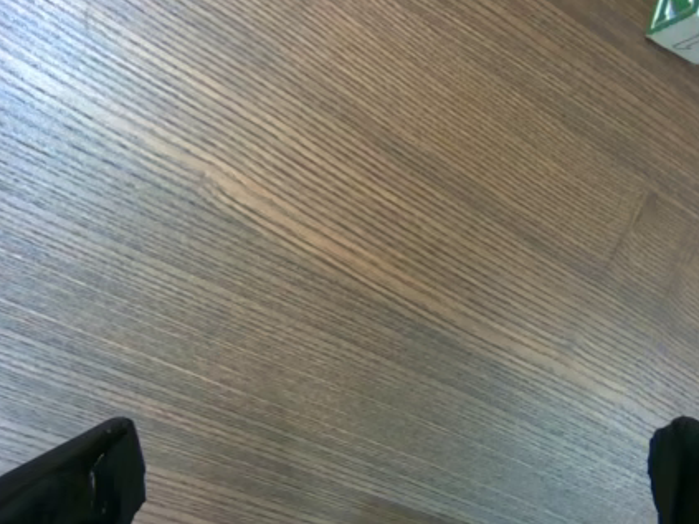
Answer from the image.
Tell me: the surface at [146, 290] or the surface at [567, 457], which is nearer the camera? the surface at [146, 290]
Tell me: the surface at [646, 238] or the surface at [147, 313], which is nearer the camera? the surface at [147, 313]
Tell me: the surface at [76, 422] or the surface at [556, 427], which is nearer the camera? the surface at [76, 422]
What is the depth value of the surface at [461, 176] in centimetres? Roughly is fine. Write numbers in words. twenty-one centimetres
